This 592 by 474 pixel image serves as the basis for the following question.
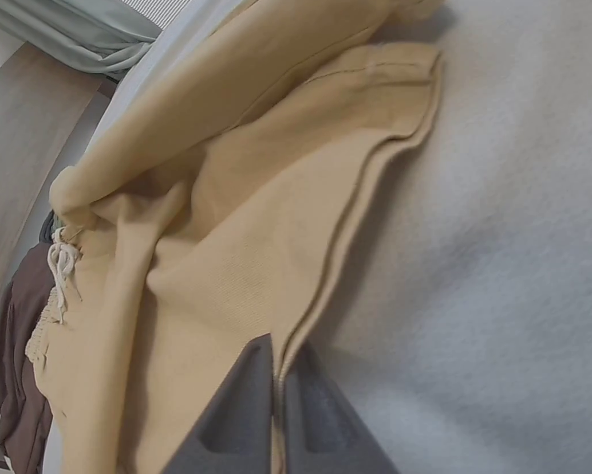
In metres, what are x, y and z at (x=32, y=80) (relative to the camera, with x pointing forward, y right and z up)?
(0.766, -1.004, 0.549)

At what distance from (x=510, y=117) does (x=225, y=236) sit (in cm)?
9.5

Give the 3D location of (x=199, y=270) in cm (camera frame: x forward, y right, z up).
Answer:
(10.7, -3.5, -1.3)

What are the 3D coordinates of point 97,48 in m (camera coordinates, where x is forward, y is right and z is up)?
(0.865, -0.789, 0.716)

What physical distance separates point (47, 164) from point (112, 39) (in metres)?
0.560

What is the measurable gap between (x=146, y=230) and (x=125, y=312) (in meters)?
0.043

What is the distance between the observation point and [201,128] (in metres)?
0.123

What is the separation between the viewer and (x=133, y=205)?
0.161 meters

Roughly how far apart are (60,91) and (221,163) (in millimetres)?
1249

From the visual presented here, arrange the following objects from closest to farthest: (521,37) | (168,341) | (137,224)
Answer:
1. (521,37)
2. (168,341)
3. (137,224)

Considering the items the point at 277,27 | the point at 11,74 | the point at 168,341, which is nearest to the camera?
the point at 277,27

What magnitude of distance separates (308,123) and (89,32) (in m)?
1.288

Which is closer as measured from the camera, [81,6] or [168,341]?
[168,341]

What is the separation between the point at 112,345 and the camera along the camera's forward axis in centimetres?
12.7

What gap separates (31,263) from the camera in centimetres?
38.9

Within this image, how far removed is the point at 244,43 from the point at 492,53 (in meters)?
0.082

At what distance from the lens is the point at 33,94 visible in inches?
30.26

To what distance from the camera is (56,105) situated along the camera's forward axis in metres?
0.839

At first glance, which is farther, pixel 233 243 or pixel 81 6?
pixel 81 6

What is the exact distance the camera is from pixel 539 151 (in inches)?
2.21

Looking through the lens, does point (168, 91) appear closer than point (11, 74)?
Yes

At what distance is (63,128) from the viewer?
2.790 ft

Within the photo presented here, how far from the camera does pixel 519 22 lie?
6.2cm
